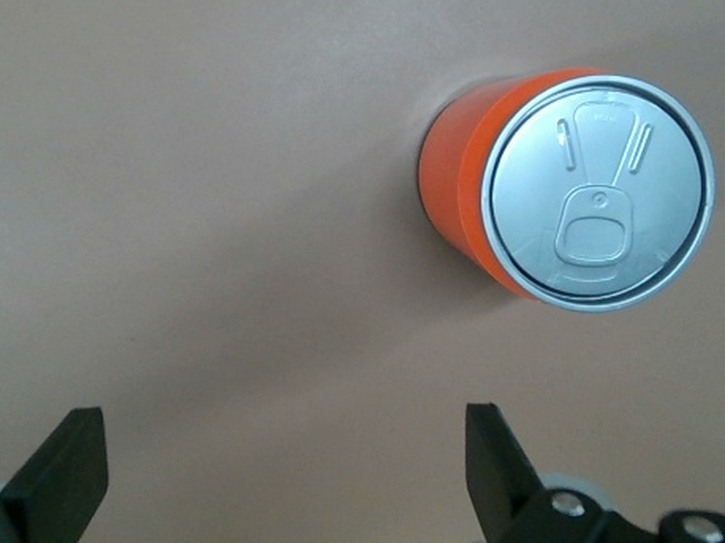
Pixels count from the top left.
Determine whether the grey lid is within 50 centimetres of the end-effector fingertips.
Yes.
